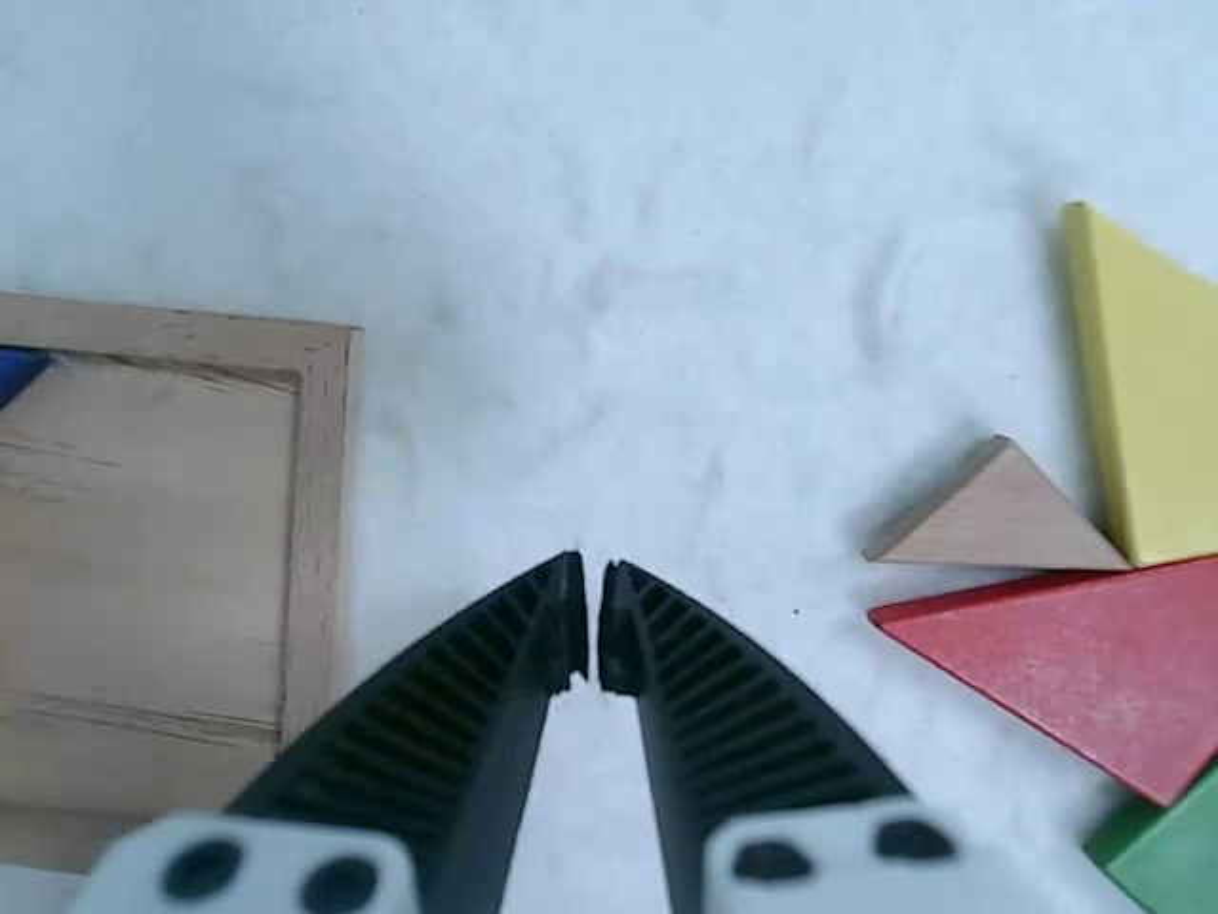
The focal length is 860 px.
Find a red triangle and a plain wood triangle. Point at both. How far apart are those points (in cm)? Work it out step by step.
Red triangle: pixel (1100, 657), depth ≈ 16.0 cm
Plain wood triangle: pixel (1000, 513), depth ≈ 15.6 cm
Gap in the image plane ≈ 3.4 cm
Depth gap = 16.0 − 15.6 = 0.4 cm
Straight-line distance = √(gap in the image plane² + depth gap²) = √(3.4² + 0.4²) = 3.4 cm
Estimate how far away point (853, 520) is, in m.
0.167
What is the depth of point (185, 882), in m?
0.071
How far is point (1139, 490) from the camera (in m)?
0.155
